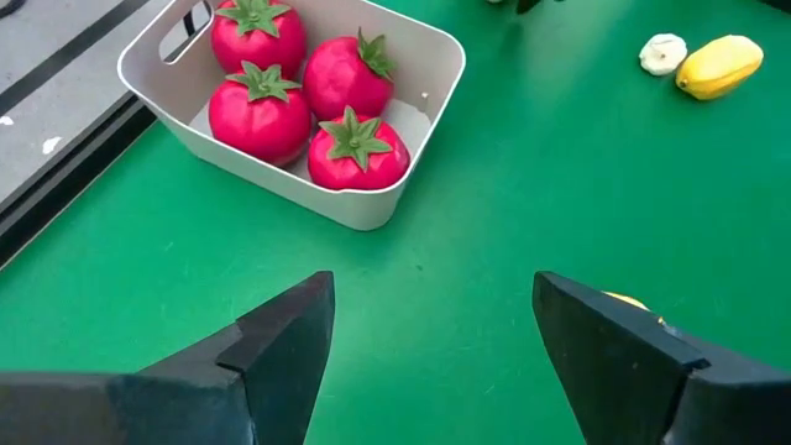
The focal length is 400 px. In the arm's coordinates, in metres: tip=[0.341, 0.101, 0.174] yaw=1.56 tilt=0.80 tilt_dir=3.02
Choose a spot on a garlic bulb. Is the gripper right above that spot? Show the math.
Garlic bulb: at (663, 53)
Going straight down, the gripper lands at: (386, 368)
Gap right in the image: about 0.257 m
Gap up in the image: about 0.280 m
Image right, in the arm's axes = (cos(yaw), sin(yaw)) = (cos(1.56), sin(1.56)) = (0.011, 1.000)
Image up, in the arm's axes = (-sin(yaw), cos(yaw)) = (-1.000, 0.011)
Move = gap right * image right + gap up * image up = 0.257 * (0.011, 1.000) + 0.280 * (-1.000, 0.011) = (-0.277, 0.260) m
New position = tip + move = (0.341, 0.101) + (-0.277, 0.260) = (0.064, 0.361) m
Distance to move = sqrt((-0.277)^2 + 0.260^2) = 0.380 m
Lined up (within 0.02 m)? 0.380 >= 0.02, so no
